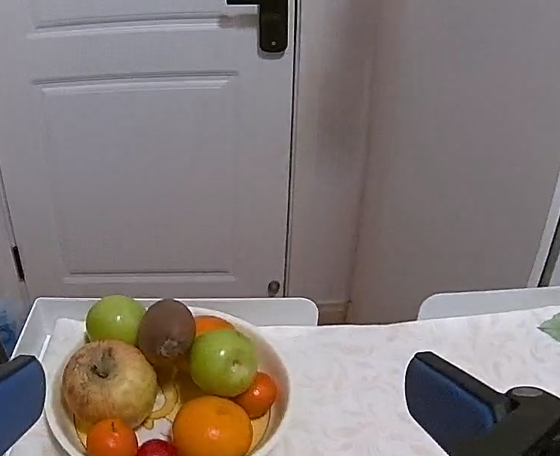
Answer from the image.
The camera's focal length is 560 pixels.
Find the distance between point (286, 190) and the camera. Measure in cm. 143.2
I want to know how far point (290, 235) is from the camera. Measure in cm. 150.2
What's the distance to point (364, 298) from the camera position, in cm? 145.0
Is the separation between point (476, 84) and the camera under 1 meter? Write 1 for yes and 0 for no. 1
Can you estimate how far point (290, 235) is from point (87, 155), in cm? 57.0
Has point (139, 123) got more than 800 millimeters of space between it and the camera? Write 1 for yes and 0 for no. 1
